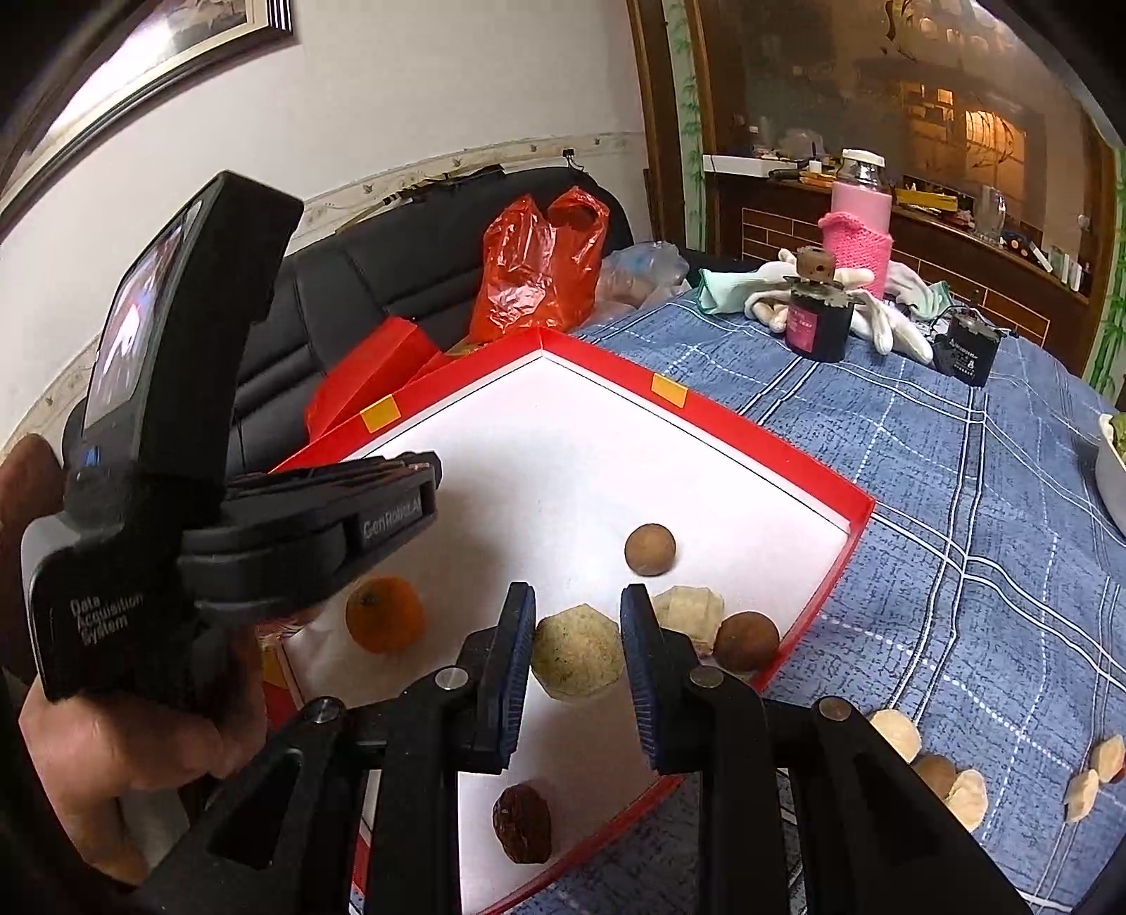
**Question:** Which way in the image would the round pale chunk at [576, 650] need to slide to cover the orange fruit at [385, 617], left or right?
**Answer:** Left.

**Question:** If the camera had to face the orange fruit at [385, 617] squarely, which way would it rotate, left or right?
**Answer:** Left.

